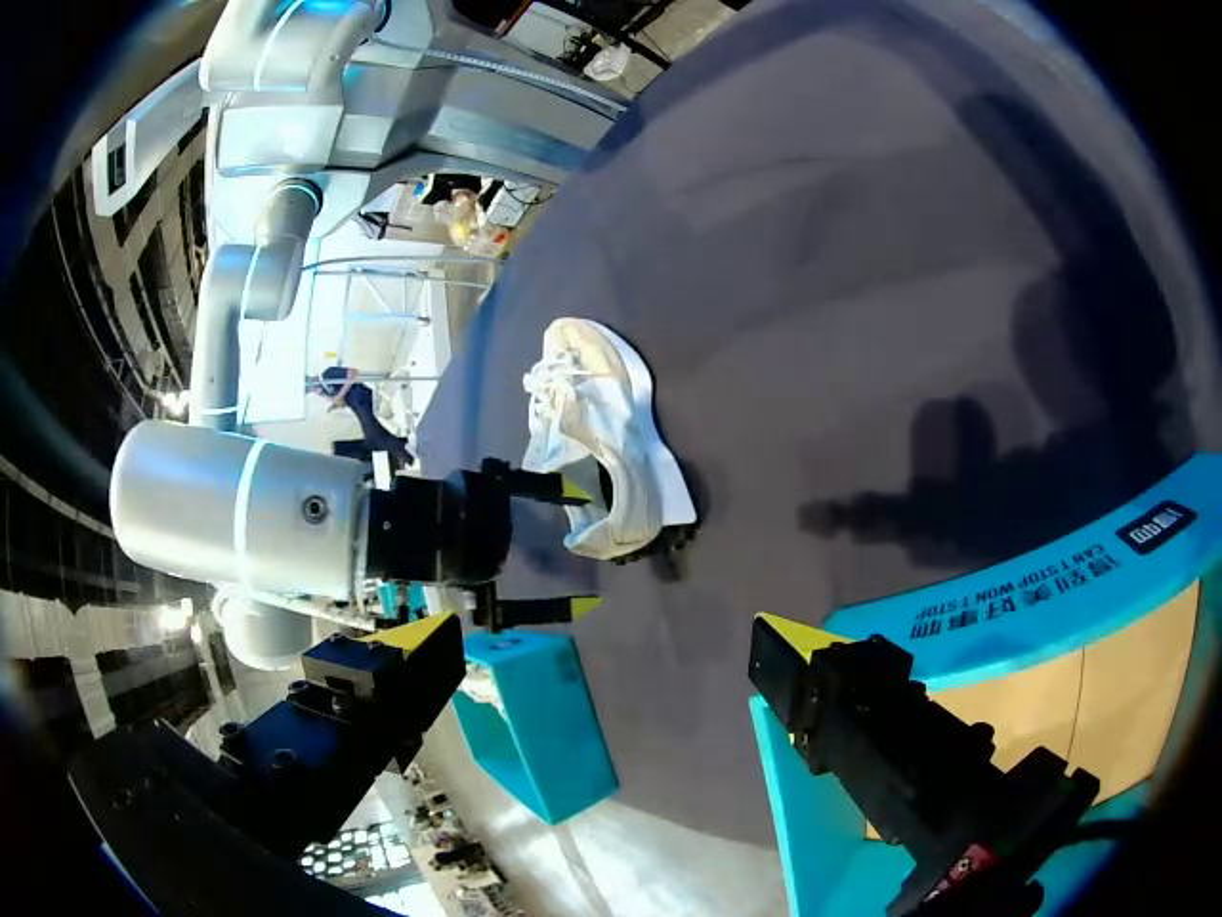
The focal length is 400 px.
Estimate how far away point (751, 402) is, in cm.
33.1
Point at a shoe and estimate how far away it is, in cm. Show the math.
Pixel: (592, 383)
Edges: (524, 459), (651, 417)
Span in the image = √((651 − 524)² + (459 − 417)²) = 134 px
Real span ≈ 13.4 cm
Distance from the camera = focal length × real span ÷ span in the image = 400 × 13.4 ÷ 134 = 40.0 cm
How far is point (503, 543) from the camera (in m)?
0.224
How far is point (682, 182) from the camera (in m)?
0.354
